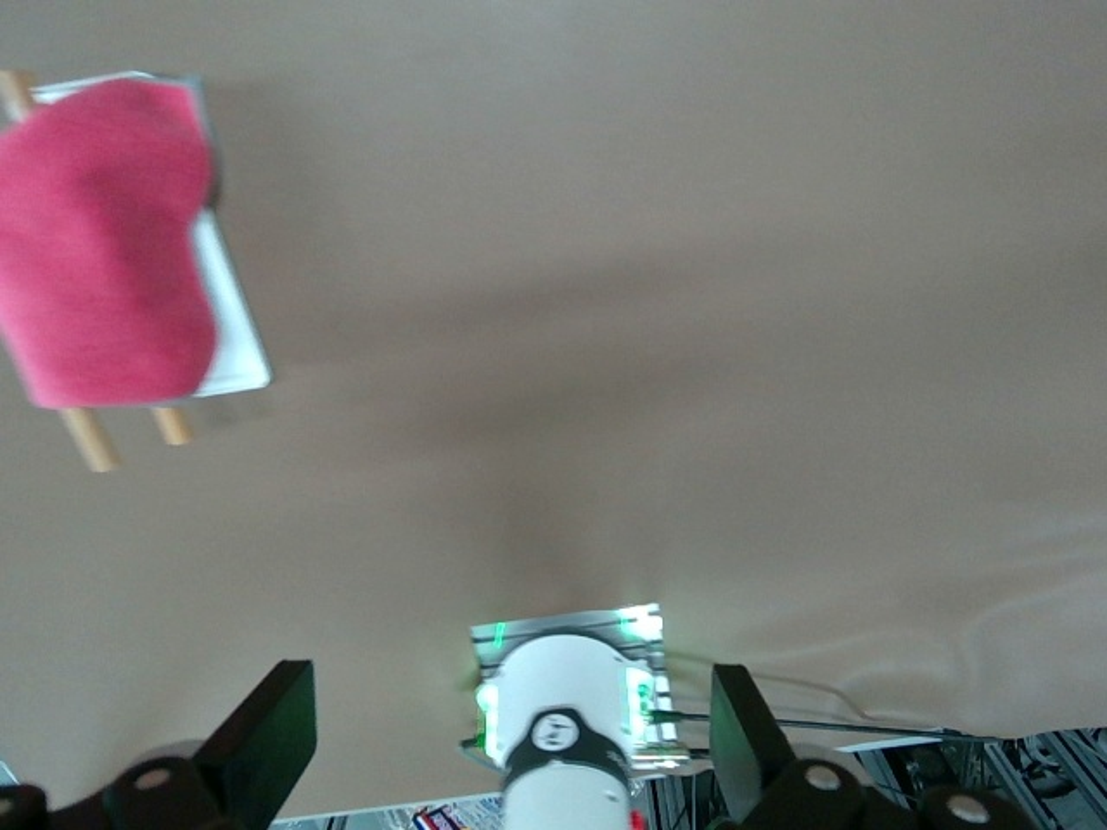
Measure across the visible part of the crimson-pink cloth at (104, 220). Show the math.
True size ≈ 20.3 cm
Endpoints: (102, 84), (109, 405)
Size in the image = √((109 - 102)² + (405 - 84)²) = 321 px
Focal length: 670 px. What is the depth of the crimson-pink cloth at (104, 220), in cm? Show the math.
Distance from the camera = focal length × true size / size in the image = 670 × 20.3 / 321 = 42.4 cm
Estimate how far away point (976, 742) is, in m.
0.772
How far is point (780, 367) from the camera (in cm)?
56.3
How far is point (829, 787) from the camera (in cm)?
10.1
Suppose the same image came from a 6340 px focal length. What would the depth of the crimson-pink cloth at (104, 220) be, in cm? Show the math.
Distance from the camera = focal length × true size / size in the image = 6340 × 20.3 / 321 = 400.9 cm
